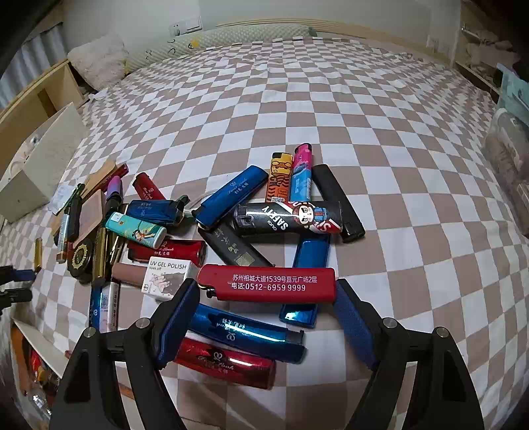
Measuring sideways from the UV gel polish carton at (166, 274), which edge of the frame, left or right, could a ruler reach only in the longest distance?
Right
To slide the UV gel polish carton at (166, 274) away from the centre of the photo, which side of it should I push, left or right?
Right
